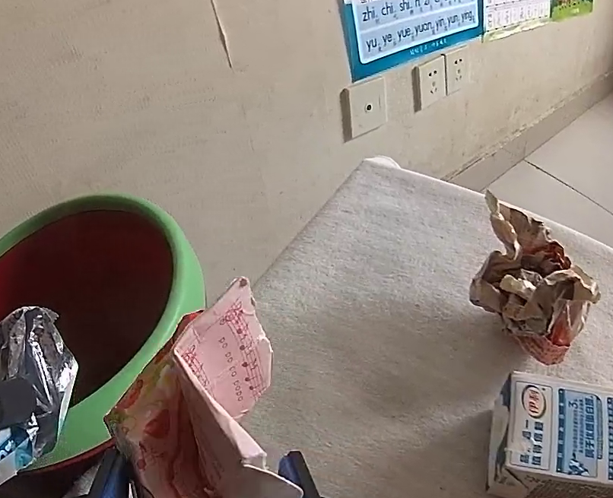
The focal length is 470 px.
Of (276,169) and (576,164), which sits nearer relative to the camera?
(276,169)

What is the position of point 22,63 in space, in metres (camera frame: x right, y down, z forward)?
(-0.259, -0.199, 0.374)

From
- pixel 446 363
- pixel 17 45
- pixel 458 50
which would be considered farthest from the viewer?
pixel 458 50

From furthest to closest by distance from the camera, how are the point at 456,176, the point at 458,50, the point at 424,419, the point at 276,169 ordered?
the point at 456,176, the point at 458,50, the point at 276,169, the point at 424,419

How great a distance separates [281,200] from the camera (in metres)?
0.705

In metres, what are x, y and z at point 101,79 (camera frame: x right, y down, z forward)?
(-0.202, -0.190, 0.441)

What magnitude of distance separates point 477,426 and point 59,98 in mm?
464

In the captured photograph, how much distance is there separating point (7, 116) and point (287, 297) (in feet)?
1.105

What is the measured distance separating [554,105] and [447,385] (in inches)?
52.12

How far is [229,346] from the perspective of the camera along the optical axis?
0.120 metres

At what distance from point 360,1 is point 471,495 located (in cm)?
64.1

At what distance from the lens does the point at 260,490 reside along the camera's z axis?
3.54 inches

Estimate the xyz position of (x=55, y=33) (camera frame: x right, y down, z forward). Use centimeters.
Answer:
(-22.8, -23.0, 38.3)

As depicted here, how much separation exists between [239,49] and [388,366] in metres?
0.436

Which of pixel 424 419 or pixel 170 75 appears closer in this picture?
pixel 424 419

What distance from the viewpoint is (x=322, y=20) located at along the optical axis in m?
0.598

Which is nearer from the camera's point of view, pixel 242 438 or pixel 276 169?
pixel 242 438

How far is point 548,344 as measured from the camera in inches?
9.05

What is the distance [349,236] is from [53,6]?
1.163ft

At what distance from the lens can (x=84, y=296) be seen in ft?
1.318

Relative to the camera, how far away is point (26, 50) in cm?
37.1

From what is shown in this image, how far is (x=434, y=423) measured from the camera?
0.231 m

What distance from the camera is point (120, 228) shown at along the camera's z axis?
1.187 feet
